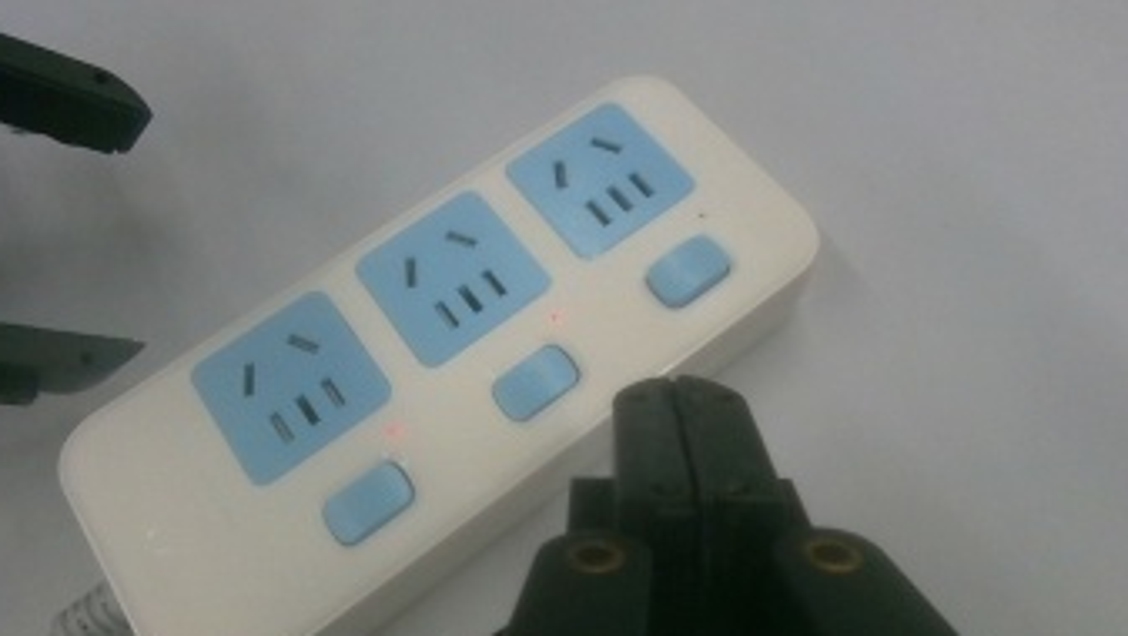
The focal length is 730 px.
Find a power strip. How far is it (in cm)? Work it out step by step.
Pixel: (299, 473)
Edges: (119, 597), (767, 175)
Apparent span = √((767 - 119)² + (597 - 175)²) = 773 px
True span ≈ 16.6 cm
Distance = focal length × true span / apparent span = 730 × 16.6 / 773 = 15.7 cm
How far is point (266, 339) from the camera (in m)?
0.161
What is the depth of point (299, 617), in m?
0.141
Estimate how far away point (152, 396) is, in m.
0.158
